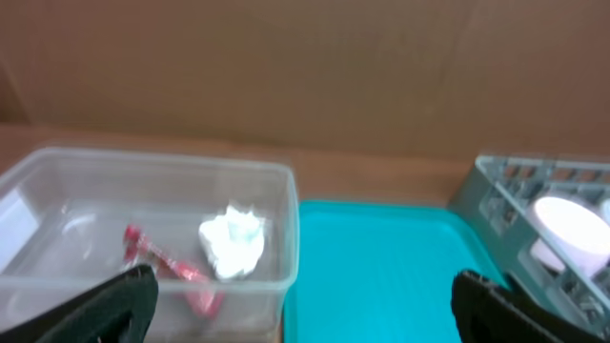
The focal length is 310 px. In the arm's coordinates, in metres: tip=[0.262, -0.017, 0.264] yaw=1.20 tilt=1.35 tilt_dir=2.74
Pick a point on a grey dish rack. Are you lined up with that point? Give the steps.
Grey dish rack: pixel (568, 292)
Spot straight below the gripper: below the picture
Error right in the picture ≈ 0.332 m
Error up in the picture ≈ 0.136 m
Picture right, in the arm's axes = (cos(yaw), sin(yaw)) = (cos(1.20), sin(1.20)) = (0.362, 0.932)
Picture up, in the arm's axes = (-sin(yaw), cos(yaw)) = (-0.932, 0.362)
Move = error right × picture right + error up × picture up = 0.332 × (0.362, 0.932) + 0.136 × (-0.932, 0.362) = (-0.007, 0.359) m
Target = tip + move = (0.262, -0.017) + (-0.007, 0.359) = (0.255, 0.342) m
Length of the move = √((-0.007)² + 0.359²) = 0.359 m
Lined up (within 0.02 m)? 0.359 ≥ 0.02, so no
